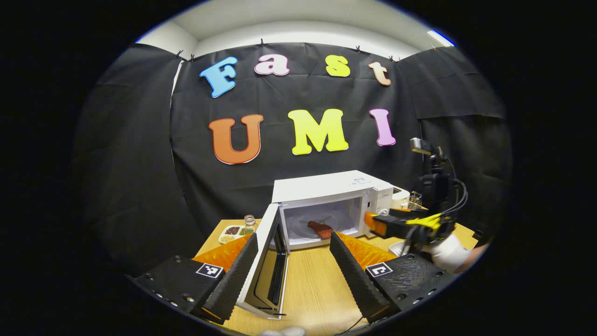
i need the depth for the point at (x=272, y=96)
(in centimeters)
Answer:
75.2 centimeters
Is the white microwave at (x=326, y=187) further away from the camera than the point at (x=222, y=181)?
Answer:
nope
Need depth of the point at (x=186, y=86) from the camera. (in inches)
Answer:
23.5 inches
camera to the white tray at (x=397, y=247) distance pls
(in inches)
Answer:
13.7 inches
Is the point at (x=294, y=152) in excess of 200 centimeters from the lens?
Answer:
nope
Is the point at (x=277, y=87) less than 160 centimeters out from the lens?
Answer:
yep
